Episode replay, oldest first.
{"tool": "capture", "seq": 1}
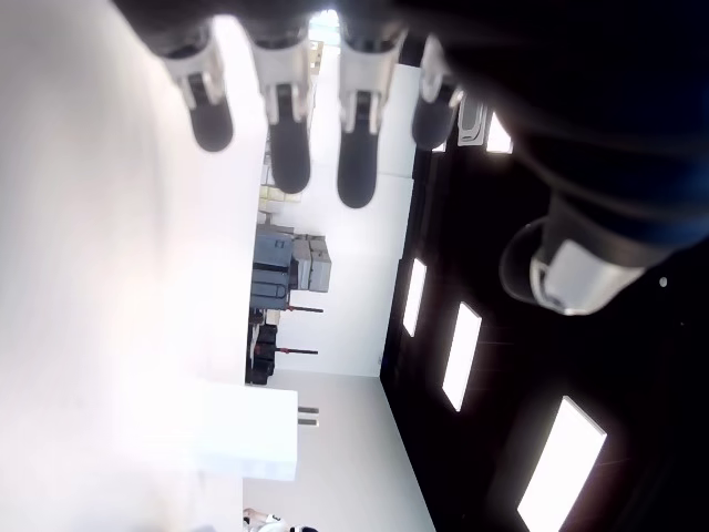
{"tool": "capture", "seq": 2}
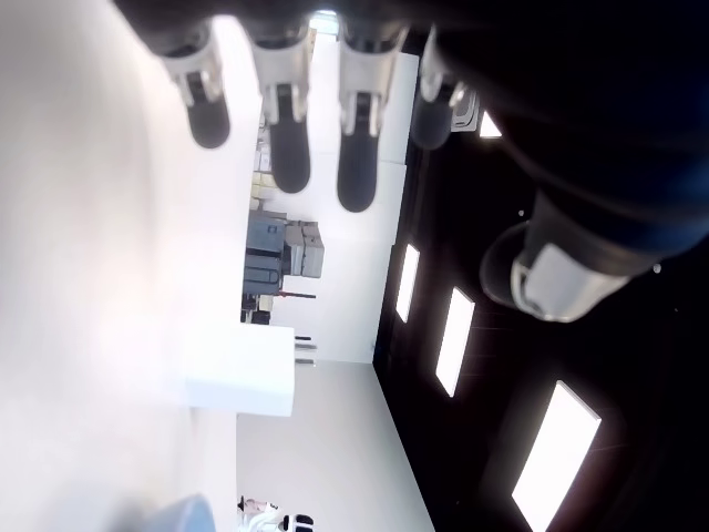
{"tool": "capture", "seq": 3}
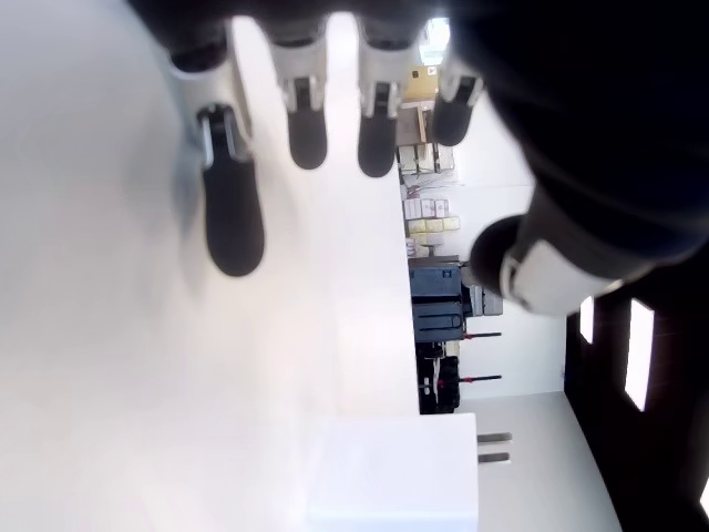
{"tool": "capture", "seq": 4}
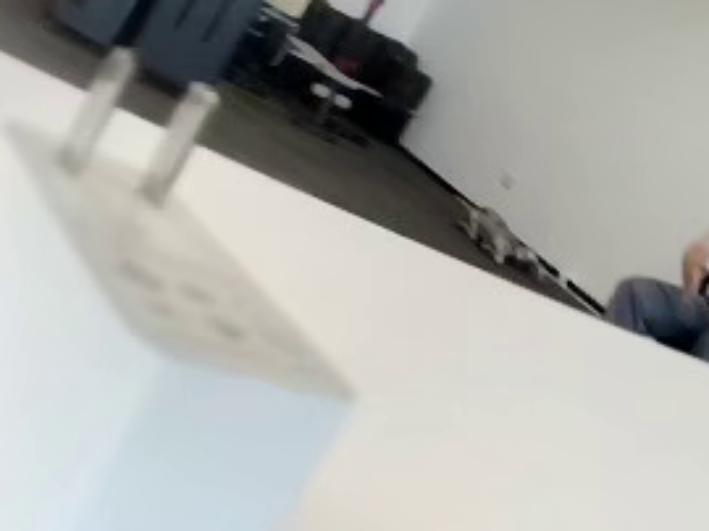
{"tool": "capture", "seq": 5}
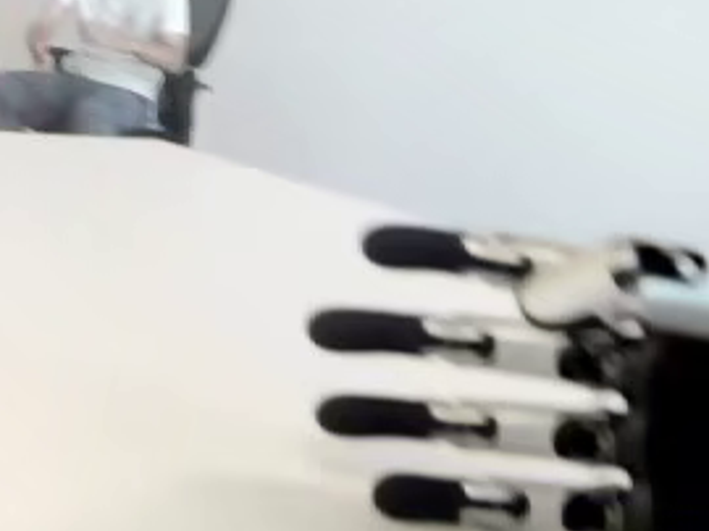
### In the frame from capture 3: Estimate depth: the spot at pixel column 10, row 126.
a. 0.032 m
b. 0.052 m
b

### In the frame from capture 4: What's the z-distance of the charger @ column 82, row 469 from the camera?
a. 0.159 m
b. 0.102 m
b

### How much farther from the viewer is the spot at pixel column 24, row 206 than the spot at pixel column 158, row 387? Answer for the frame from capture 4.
0.026 m

